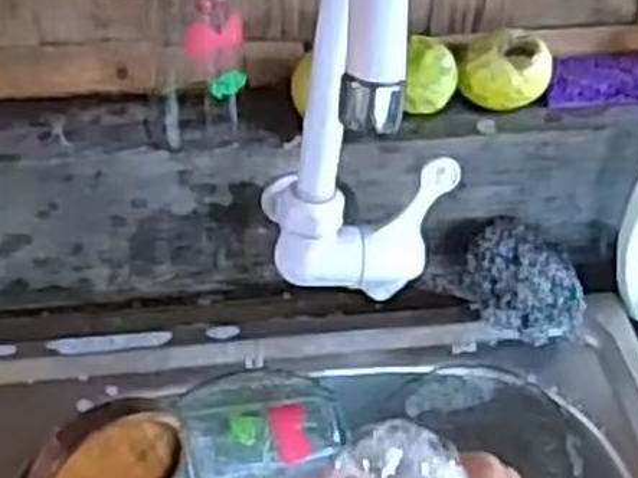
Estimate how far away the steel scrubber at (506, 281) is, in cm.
70.6
